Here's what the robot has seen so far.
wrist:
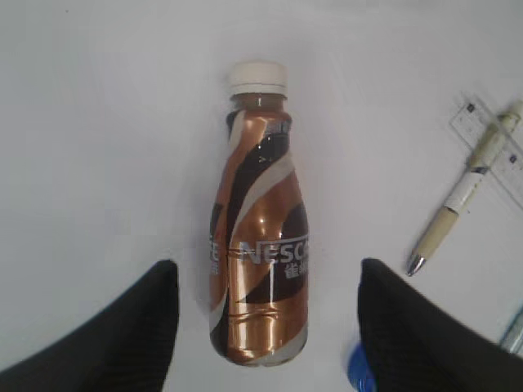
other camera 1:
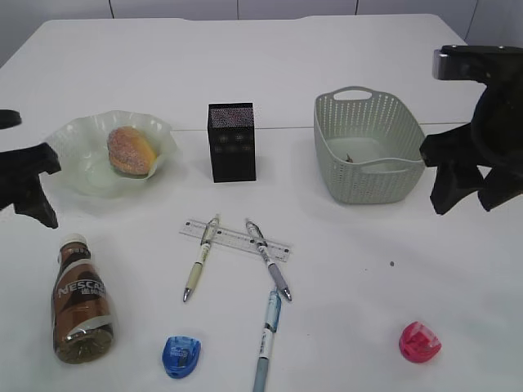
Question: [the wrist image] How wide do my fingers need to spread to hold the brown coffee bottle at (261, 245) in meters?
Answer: Looks like 0.052 metres.

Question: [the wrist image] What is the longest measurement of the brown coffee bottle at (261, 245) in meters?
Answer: Maybe 0.161 metres.

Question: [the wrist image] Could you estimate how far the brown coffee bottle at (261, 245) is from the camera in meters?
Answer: 0.208 metres, roughly.

